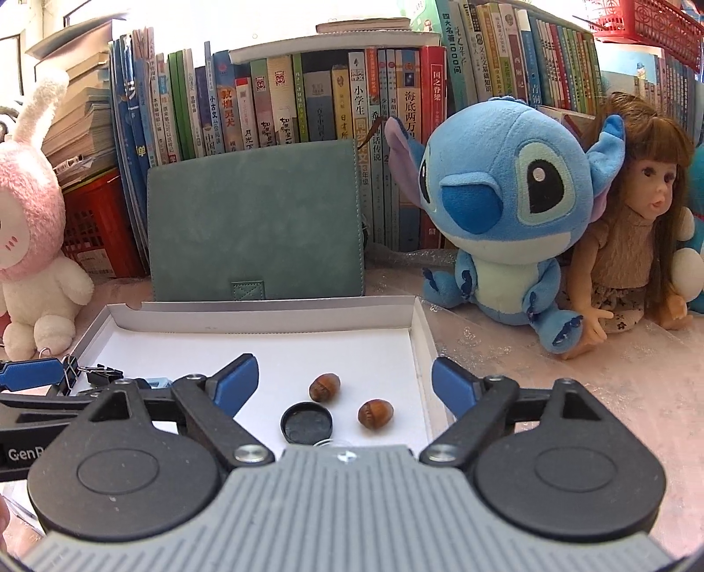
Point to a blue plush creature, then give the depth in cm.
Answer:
(507, 211), 18.9 cm

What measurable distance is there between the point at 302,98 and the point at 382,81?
0.08 metres

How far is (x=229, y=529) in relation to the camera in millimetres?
35

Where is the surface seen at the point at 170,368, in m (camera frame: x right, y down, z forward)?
(-0.149, 0.073, 0.239)

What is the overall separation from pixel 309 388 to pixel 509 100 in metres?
0.26

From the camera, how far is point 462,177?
19.5 cm

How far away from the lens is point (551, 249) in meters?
0.20

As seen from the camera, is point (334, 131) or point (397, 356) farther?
point (334, 131)

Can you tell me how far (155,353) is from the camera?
0.824ft

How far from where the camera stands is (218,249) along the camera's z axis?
286 mm

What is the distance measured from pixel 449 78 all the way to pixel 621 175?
18.8cm

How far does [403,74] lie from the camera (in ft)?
0.89

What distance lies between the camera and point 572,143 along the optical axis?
17.2 cm

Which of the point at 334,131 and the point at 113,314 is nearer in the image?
the point at 113,314

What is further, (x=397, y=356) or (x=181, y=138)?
(x=181, y=138)

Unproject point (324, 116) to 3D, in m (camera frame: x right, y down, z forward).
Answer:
(-0.025, -0.170, 0.311)

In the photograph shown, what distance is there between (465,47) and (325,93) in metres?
0.16

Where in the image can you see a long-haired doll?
(637,228)

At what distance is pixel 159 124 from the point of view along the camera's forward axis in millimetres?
273
